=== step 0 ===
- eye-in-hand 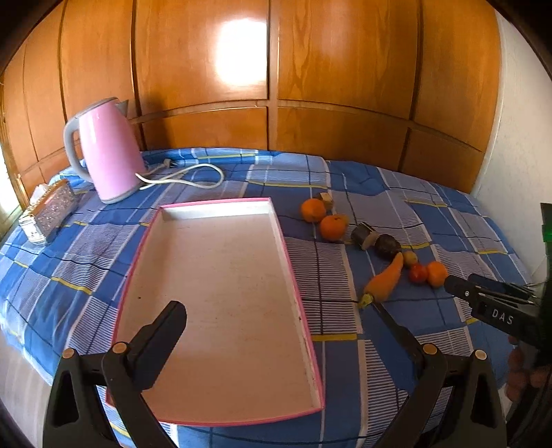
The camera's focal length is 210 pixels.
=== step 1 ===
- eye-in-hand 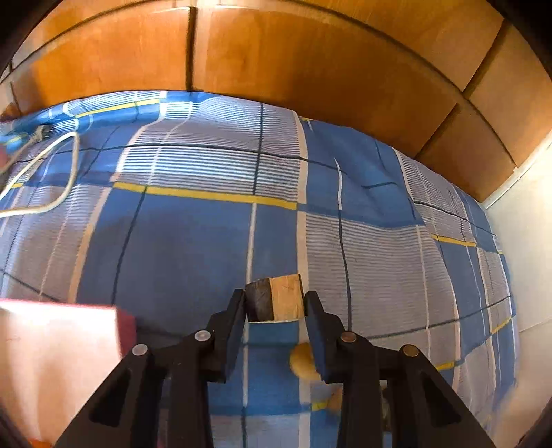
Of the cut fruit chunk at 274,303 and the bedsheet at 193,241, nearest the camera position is the cut fruit chunk.
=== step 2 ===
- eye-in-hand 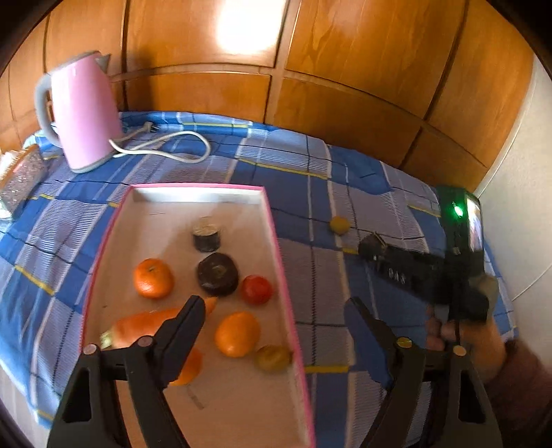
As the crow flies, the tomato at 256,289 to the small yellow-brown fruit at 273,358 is 6 centimeters.
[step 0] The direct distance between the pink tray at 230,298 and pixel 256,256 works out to 7 centimeters.
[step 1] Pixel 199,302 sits 13 centimeters from the camera.
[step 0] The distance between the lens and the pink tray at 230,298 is 23 centimeters.
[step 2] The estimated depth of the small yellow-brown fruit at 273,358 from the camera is 15 centimeters.
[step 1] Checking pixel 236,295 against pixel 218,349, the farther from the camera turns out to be pixel 236,295.
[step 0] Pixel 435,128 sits 42 centimeters from the camera.
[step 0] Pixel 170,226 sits 31 centimeters from the camera.
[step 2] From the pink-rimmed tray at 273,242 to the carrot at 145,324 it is 15 centimeters.
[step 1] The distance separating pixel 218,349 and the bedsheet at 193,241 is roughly 9 centimeters.
